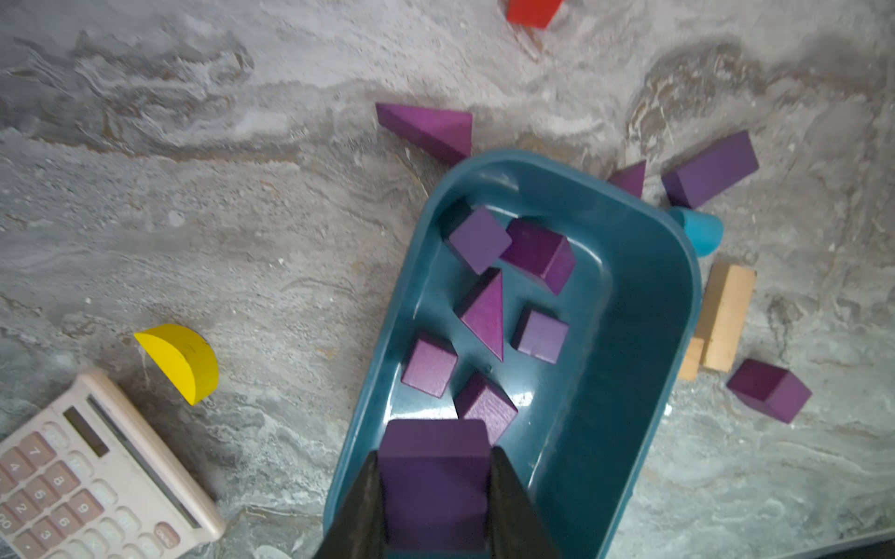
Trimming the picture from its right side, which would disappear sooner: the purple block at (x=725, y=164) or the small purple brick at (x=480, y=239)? The purple block
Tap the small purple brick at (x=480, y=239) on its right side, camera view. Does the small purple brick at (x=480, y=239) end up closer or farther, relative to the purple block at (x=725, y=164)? Farther
